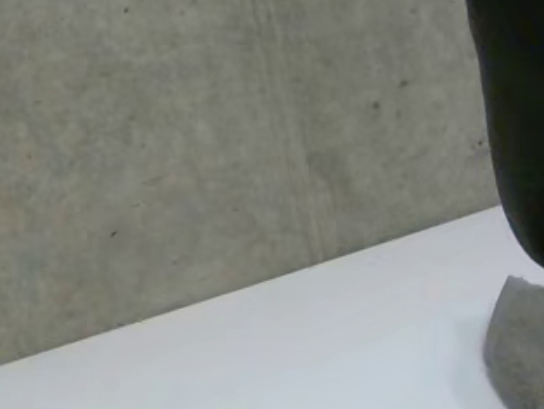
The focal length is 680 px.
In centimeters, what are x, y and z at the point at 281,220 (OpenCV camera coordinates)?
(0.9, 1.7, 75.1)

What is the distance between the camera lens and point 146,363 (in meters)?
0.651

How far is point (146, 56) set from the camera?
0.666 m

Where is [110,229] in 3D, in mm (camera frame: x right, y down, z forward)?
(-169, 26, 699)

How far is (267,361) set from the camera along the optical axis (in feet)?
2.022

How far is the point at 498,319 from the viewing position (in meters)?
0.555

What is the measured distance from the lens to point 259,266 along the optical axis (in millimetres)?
755

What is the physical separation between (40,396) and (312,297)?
0.914 feet

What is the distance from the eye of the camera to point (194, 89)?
2.257 feet

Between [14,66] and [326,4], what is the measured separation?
32.5cm

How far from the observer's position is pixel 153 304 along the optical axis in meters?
0.732

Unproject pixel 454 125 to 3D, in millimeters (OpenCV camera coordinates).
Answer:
(202, -90, 781)

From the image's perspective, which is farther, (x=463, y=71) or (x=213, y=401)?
(x=463, y=71)

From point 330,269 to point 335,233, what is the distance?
0.138 feet

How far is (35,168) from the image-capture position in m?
0.662

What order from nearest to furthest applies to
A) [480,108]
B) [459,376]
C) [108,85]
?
[459,376], [108,85], [480,108]

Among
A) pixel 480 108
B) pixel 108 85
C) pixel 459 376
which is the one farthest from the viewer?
pixel 480 108

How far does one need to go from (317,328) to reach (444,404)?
153 mm

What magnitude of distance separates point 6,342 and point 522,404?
48.8 centimetres

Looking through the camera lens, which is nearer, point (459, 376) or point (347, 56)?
point (459, 376)

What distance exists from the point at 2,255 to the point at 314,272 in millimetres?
328

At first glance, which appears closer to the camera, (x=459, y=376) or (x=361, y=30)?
(x=459, y=376)

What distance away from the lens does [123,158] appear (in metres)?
0.685
